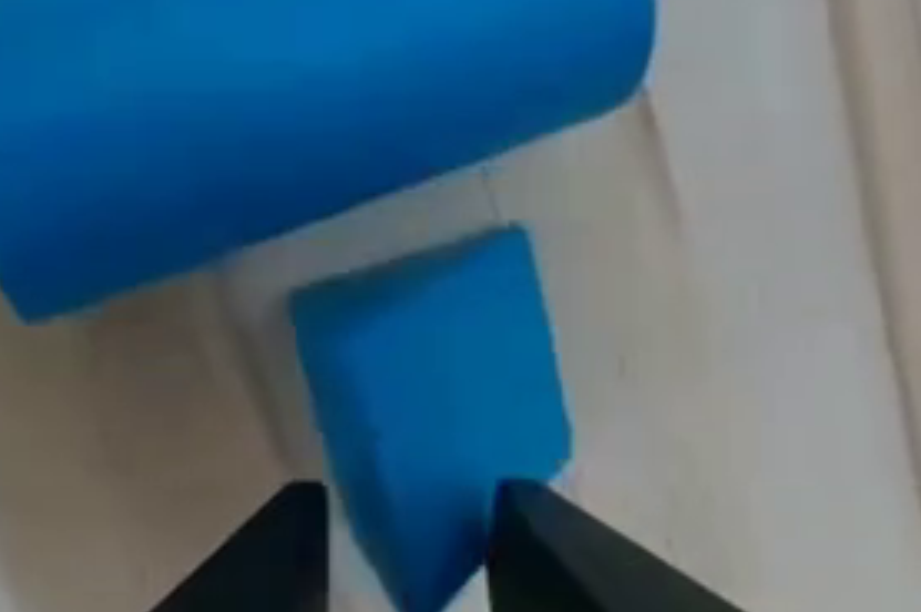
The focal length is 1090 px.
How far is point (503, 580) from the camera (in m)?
0.099
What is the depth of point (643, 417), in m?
0.129
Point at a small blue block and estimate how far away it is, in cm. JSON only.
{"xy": [433, 417], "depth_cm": 10.7}
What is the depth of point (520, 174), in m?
0.120
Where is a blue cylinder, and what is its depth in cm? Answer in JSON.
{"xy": [277, 64], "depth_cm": 8.6}
